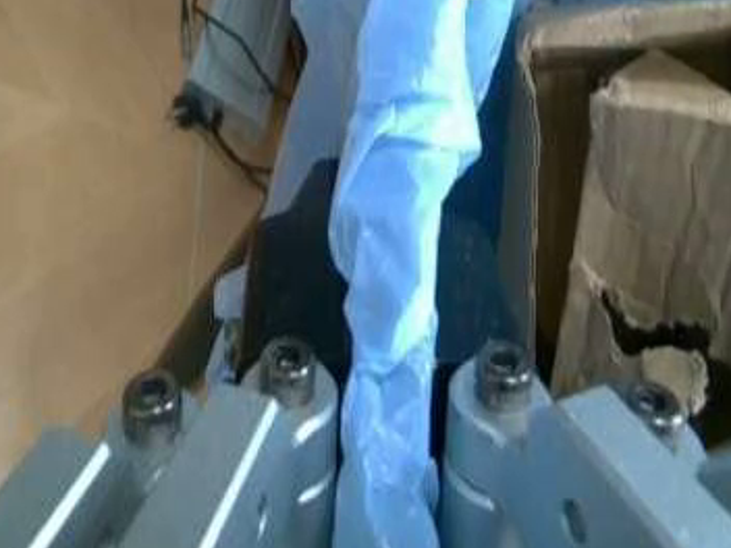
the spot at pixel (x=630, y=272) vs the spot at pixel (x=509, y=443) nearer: the spot at pixel (x=509, y=443)
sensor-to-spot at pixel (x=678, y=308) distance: 15.3cm
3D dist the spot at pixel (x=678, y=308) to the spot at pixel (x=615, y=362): 1.8cm
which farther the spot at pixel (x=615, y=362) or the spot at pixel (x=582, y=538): the spot at pixel (x=615, y=362)
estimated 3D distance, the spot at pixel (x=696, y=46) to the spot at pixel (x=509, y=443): 9.3cm
